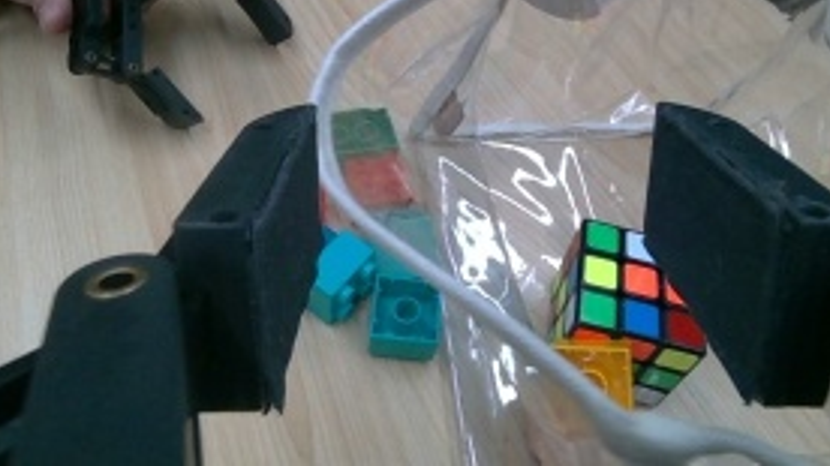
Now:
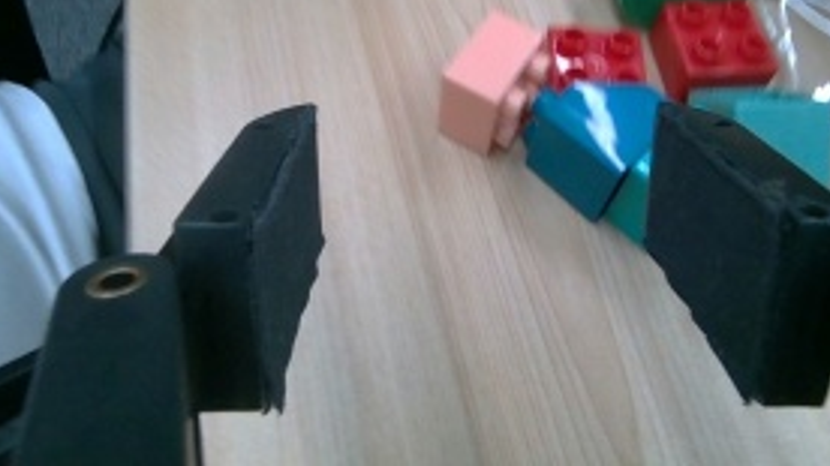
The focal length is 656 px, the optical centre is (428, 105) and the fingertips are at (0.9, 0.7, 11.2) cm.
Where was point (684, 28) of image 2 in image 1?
[354, 175]
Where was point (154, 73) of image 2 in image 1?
out of view
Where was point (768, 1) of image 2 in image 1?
[412, 150]
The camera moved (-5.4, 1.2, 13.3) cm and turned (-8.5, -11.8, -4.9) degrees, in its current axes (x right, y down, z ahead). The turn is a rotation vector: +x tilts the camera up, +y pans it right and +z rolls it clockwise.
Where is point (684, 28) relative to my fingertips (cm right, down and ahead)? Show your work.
In image 1: (354, 175)
Lens distortion: small
Without the rotation = (354, 175) rotated by (8.5, 11.8, 4.9) degrees = (488, 76)
Disparity in x = 488 - 684 = -196 px
Pixels from centre = 488 - 428 = 60 px
Depth = (focal length · move right - pixels from centre · move ahead) / disparity = (656 · (-5.4) - 60 · 13.3) / (-196) = (-3542.4 - 798) / (-196) = -4340.4 / (-196) = 22.1 cm
Right of the camera = (x - centre x) · depth / focal length = (684 - 428) · 22.1 / 656 = 8.6 cm
Down from the camera = (y - centre y) · depth / focal length = (28 - 105) · 22.1 / 656 = -2.6 cm
Offset = (right, down, depth) - fingertips = (8.6, -2.6, 22.1) - (0.9, 0.7, 11.2) = (7.7, -3.3, 10.9) cm
Between the fingers? no
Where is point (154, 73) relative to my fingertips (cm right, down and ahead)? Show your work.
In image 1: out of view, so can't triangulate
Estimated depth ≈ 22.7 cm
Right of the camera = (x - centre x) · depth / focal length = (154 - 428) · 22.7 / 656 = -9.5 cm
Down from the camera = (y - centre y) · depth / focal length = (73 - 105) · 22.7 / 656 = -1.1 cm
Offset = (right, down, depth) - fingertips = (-9.5, -1.1, 22.7) - (0.9, 0.7, 11.2) = (-10.4, -1.8, 11.5) cm
Between the fingers? no
